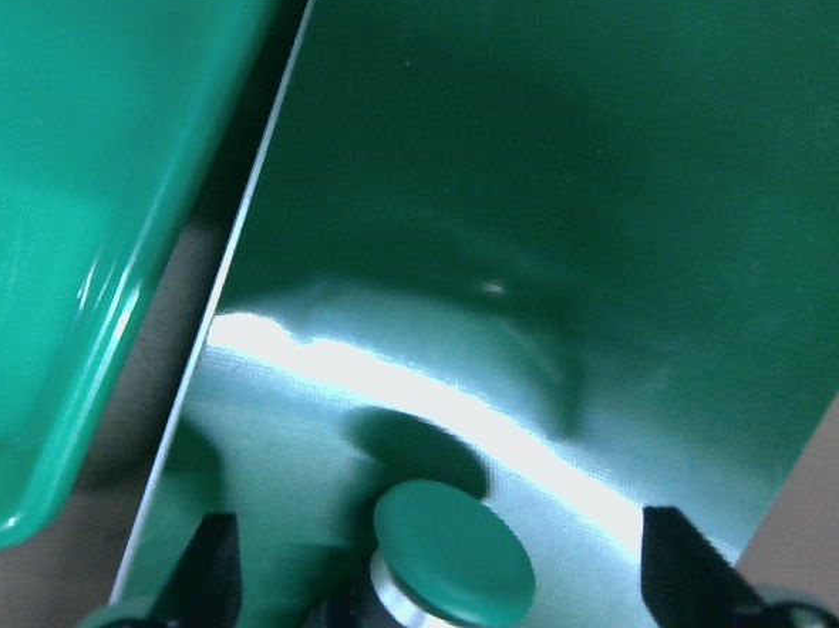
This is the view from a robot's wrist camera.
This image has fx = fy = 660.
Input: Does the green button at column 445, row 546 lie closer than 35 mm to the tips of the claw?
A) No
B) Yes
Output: B)
